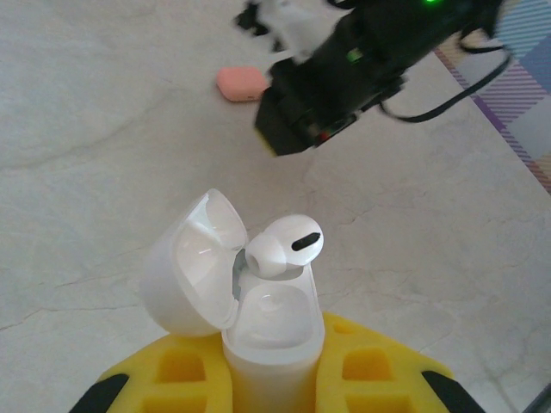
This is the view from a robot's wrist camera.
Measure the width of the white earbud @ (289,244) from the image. Best guess: 14 mm.
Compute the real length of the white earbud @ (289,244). I make the white earbud @ (289,244) about 22 mm.
